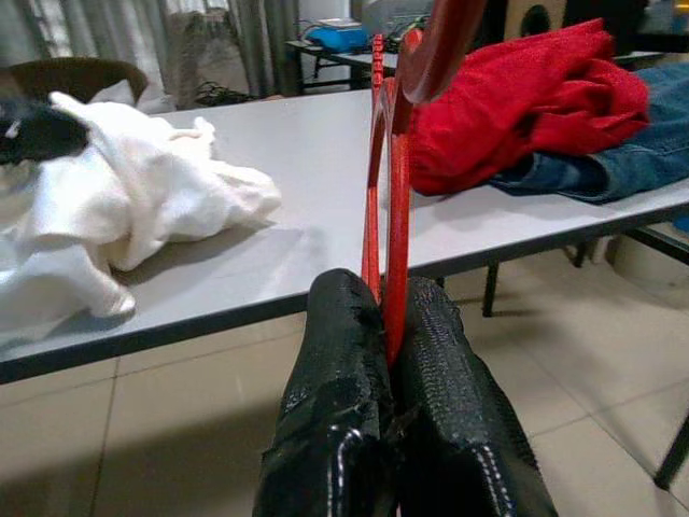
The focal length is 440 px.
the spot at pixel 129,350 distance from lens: 26.3 cm.
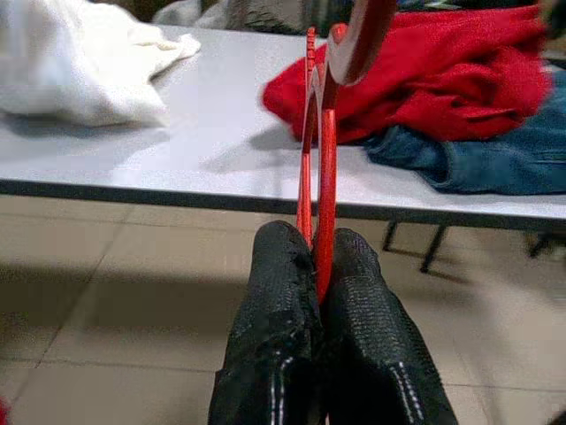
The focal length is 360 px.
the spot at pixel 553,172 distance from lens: 31.0 cm.
